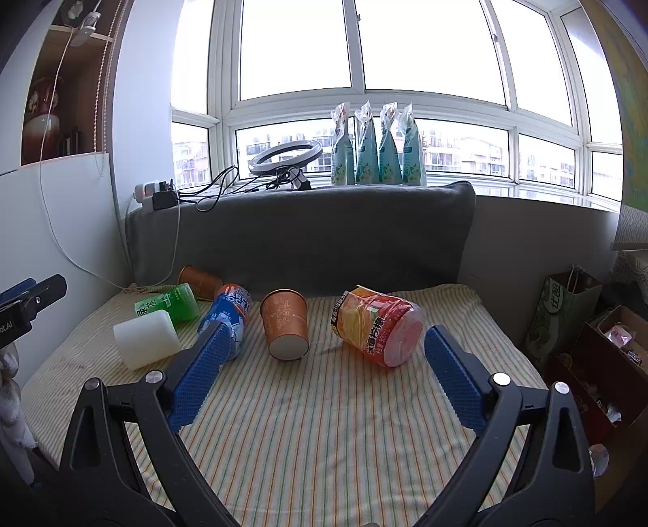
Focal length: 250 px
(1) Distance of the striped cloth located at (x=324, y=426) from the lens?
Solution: 215 mm
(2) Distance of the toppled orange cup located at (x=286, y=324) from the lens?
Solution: 308 mm
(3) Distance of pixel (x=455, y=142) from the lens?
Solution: 1075 mm
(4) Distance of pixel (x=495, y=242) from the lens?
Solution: 444 mm
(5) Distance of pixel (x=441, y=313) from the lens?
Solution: 366 mm
